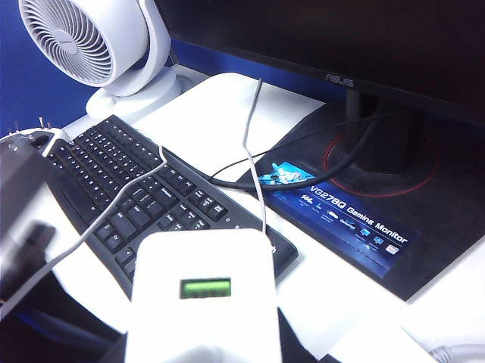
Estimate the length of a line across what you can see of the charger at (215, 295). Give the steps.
Actual span ≈ 3.5 cm
Edges: (132, 295), (273, 295)
Span in the image = 273 - 132 = 141 px
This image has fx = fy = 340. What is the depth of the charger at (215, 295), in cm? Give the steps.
Depth = focal length * actual span / span in the image = 340 * 3.5 / 141 = 8.4 cm
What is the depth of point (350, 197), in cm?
37.1
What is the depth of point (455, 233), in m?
0.32
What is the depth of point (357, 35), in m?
0.26
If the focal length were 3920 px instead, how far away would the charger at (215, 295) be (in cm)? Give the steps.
Depth = focal length * actual span / span in the image = 3920 * 3.5 / 141 = 97.3 cm
